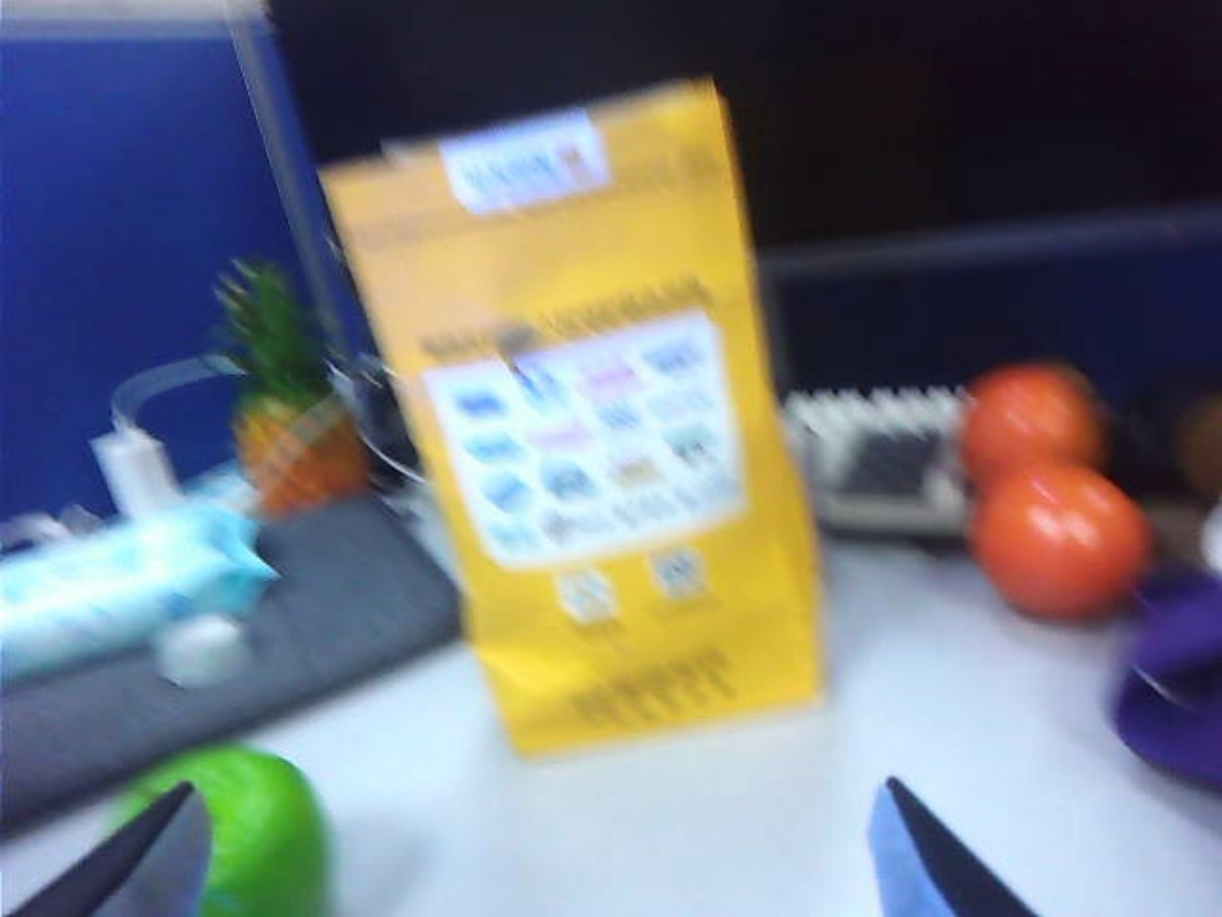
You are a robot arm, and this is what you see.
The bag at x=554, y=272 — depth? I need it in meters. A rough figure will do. 0.32 meters.
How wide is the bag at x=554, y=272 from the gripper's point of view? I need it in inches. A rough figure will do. 6 inches.
